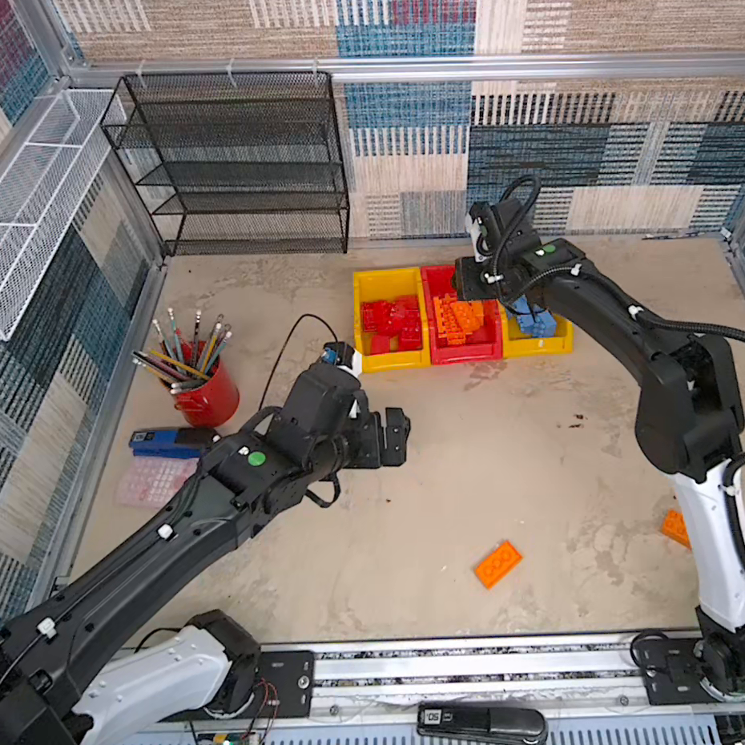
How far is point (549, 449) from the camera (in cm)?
94.8
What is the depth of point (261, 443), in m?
0.58
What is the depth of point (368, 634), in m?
0.79
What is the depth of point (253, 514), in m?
0.53
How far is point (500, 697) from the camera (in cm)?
74.2
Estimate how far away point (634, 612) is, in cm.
80.1
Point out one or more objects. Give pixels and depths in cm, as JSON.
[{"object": "blue stapler", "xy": [155, 443], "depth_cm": 92.4}, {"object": "black remote on rail", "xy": [480, 723], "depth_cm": 67.7}]
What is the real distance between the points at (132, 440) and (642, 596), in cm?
77.0
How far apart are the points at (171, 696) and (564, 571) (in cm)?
50.7
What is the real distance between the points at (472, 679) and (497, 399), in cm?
40.8
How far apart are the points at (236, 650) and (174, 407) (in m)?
0.39
